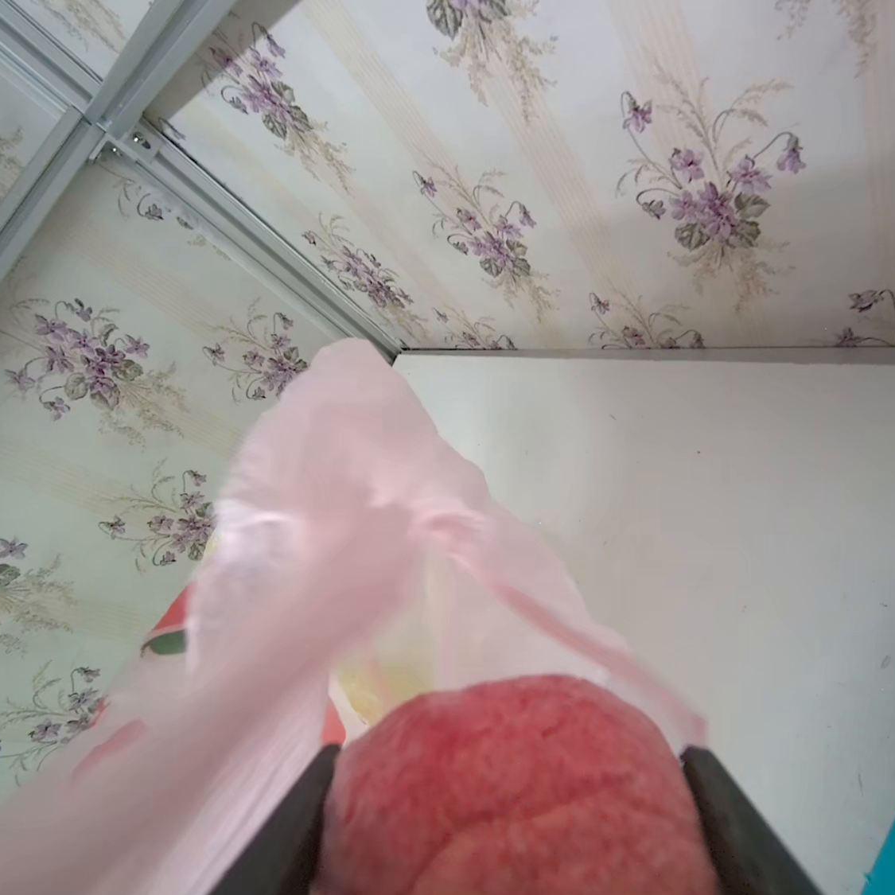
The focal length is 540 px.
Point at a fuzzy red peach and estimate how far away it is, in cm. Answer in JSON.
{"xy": [514, 835], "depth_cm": 7.2}
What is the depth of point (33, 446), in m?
0.542
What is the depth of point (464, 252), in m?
0.536
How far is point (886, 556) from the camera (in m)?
0.329
